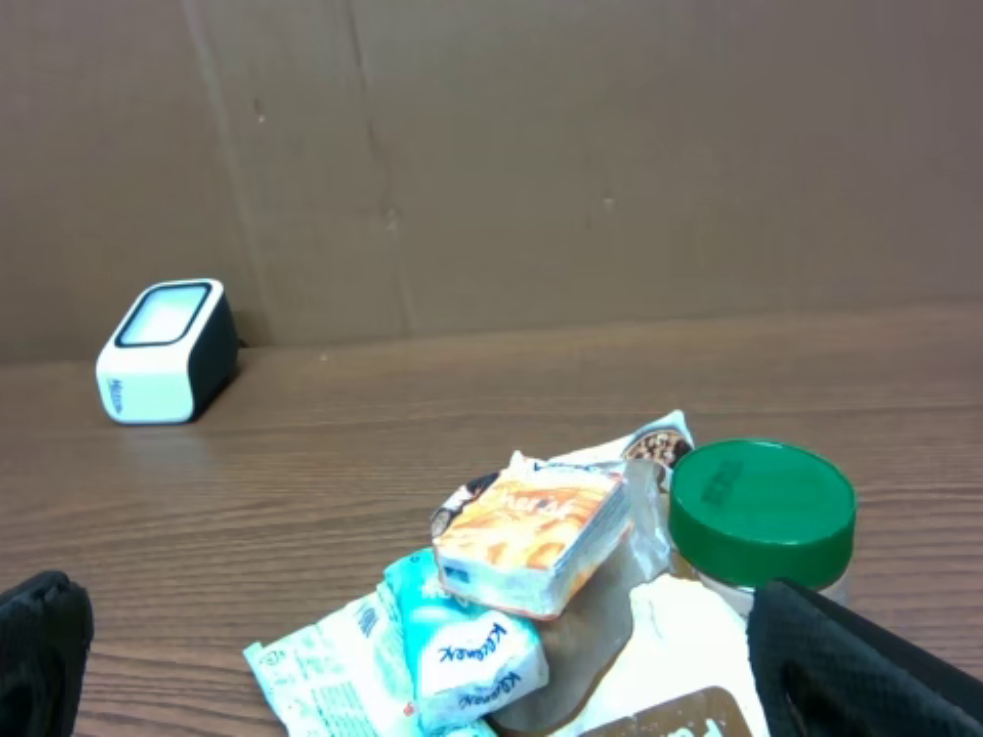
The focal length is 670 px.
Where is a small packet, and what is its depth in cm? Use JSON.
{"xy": [476, 664], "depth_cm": 23.2}
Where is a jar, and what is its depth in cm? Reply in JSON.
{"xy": [762, 498], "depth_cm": 24.7}
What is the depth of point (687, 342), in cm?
54.9
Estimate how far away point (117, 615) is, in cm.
36.4
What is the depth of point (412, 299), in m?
0.64
